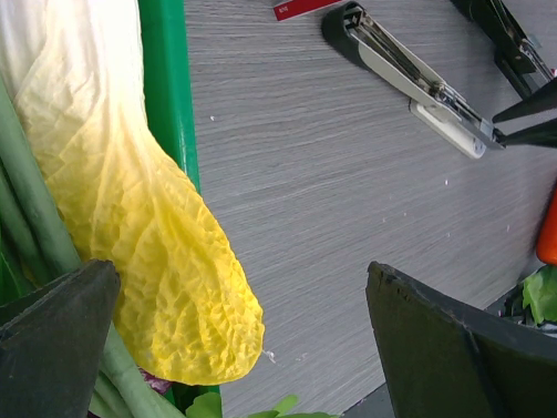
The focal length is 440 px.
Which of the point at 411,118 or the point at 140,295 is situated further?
the point at 411,118

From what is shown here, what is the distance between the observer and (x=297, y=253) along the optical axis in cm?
34.9

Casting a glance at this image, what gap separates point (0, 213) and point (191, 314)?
7.3 centimetres

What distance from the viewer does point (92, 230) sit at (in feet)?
0.474

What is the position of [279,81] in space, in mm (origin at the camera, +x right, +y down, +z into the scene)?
(0, -91, 315)

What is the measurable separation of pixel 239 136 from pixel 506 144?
0.326 metres

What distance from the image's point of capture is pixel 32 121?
146mm

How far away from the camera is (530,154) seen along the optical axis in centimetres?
62.6

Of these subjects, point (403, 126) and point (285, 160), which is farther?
point (403, 126)

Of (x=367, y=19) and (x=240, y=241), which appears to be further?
(x=367, y=19)

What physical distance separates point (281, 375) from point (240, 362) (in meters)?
0.204

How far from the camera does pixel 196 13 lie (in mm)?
266

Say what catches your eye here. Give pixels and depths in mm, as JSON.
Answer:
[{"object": "green tray", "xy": [161, 60], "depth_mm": 191}, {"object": "yellow-white cabbage leaf", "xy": [116, 171], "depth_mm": 154}]

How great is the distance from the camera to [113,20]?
0.536 feet

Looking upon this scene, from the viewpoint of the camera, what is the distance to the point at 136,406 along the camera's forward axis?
14.1 centimetres

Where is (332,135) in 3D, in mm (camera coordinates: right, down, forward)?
(44, -59, 359)

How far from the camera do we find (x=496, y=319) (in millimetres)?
97

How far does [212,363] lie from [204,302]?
23mm
